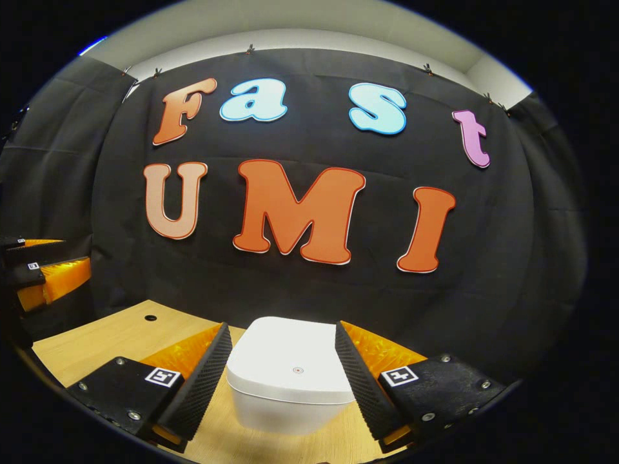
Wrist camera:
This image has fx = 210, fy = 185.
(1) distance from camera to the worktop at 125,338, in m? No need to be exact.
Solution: 0.37
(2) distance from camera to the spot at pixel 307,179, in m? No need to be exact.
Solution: 0.53
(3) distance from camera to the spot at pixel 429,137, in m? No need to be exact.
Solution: 0.48
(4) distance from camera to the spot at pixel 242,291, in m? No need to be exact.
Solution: 0.62
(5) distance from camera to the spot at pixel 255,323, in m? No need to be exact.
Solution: 0.33
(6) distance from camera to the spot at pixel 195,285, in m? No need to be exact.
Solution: 0.63
